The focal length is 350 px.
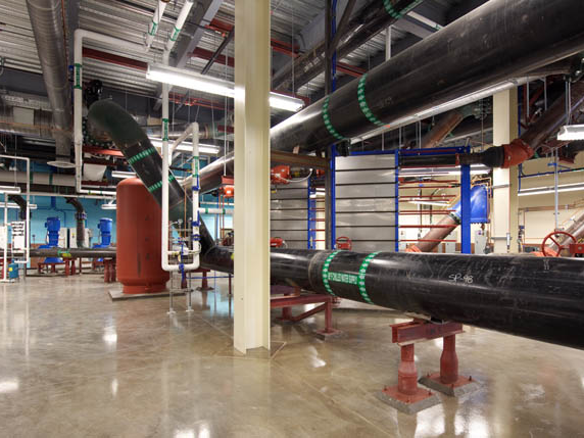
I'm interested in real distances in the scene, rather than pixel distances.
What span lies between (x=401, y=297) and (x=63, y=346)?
4158mm

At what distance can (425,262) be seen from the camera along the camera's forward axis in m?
2.80

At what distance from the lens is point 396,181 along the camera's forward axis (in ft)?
20.4

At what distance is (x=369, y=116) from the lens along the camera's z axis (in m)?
4.01

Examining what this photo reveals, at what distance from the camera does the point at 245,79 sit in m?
3.94

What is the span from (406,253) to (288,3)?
504 centimetres

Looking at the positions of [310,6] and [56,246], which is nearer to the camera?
[310,6]

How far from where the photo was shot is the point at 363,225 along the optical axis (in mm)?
6327

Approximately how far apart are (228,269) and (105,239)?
41.2 ft

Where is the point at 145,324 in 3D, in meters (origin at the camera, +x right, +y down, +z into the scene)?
(-2.25, 1.63, 5.45)

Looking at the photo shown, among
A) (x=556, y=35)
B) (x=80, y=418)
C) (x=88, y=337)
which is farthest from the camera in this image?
(x=88, y=337)

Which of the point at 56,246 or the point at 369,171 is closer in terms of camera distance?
the point at 369,171

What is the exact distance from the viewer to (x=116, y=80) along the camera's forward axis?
8.84m

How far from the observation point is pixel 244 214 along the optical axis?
3.92 metres

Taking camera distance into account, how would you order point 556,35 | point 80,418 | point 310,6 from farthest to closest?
point 310,6
point 80,418
point 556,35

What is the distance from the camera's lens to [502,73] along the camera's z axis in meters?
2.70

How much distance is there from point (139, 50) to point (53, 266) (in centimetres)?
1145

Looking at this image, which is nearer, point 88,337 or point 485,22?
point 485,22

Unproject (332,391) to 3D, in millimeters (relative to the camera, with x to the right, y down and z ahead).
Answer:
(357, 1506, 3007)

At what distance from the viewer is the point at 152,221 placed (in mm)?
7640

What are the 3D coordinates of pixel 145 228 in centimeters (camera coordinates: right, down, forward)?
(-314, 20, 759)

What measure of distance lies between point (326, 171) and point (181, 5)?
3582mm

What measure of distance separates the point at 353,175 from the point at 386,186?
0.63 meters
